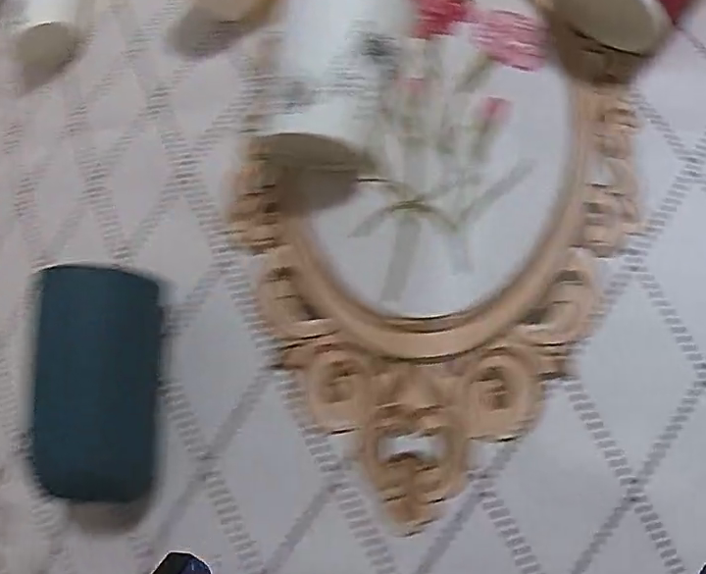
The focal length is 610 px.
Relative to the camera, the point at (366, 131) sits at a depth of 27.7 cm.
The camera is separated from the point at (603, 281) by 26.4 cm.
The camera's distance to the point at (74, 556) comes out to 29.3 cm.
